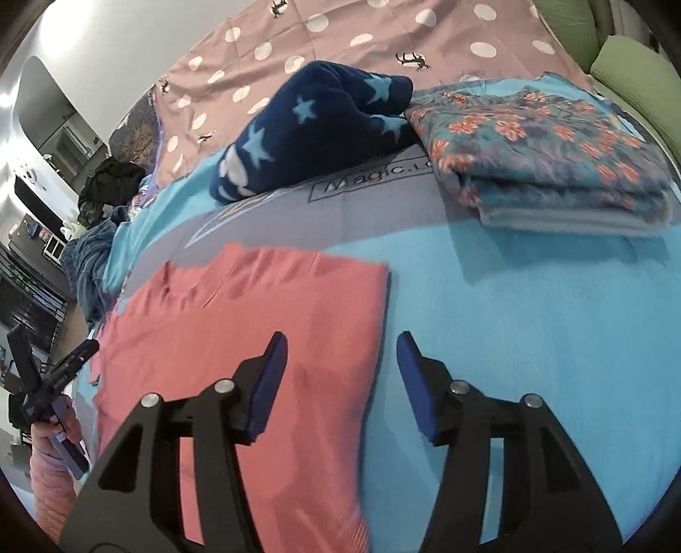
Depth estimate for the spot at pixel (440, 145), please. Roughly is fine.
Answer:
13cm
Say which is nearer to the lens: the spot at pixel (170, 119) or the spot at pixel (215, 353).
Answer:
the spot at pixel (215, 353)
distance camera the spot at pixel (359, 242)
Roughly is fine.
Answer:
18cm
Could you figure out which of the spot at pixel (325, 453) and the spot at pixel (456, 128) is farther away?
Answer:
the spot at pixel (456, 128)
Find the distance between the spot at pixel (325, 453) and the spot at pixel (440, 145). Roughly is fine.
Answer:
18cm
